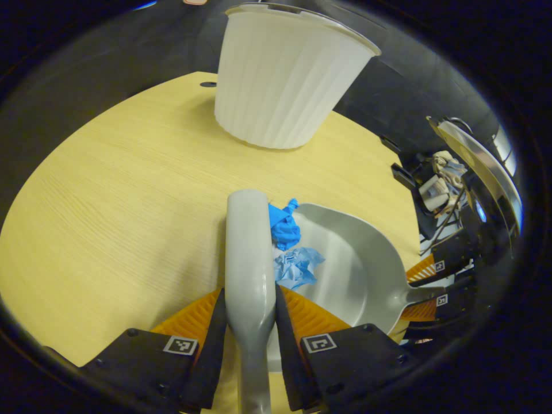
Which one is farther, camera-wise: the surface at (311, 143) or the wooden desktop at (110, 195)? That would be the surface at (311, 143).
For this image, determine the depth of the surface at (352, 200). Roughly 28.3 centimetres from the viewpoint.
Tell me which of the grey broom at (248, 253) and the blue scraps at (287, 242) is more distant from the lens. The blue scraps is more distant.
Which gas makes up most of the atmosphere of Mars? Carbon dioxide
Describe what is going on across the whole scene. A gripper with orange fingers holds a pale grey handle over a light wood-grain table, while a second gripper at the right holds a grey dustpan. Crumpled blue scraps are by the dustpan, and a white ribbed bin stands behind them. The view is rounded by a wide-angle lens with dark edges.
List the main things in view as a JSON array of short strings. ["wood-grain tabletop", "white ribbed bin", "grey dustpan", "blue crumpled scraps", "pale grey handle", "black and orange grippers"]
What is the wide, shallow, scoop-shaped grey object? A dustpan
